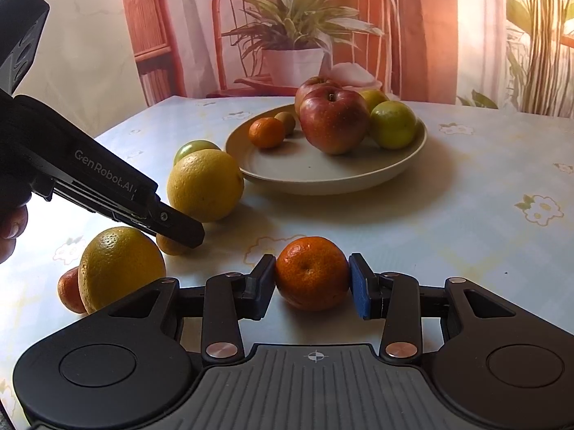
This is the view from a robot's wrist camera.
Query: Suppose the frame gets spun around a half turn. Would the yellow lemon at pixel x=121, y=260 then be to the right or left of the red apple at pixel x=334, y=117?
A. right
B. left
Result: A
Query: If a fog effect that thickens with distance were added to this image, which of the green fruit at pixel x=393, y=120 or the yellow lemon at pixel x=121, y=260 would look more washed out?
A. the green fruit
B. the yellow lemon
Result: A
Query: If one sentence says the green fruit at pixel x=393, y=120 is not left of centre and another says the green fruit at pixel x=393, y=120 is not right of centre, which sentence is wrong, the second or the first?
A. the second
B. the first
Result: A
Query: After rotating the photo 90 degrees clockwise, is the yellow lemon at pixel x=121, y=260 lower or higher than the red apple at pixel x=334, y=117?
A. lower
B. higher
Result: B
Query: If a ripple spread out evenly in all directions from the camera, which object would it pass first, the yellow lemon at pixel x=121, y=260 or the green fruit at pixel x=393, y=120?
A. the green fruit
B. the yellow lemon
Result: B
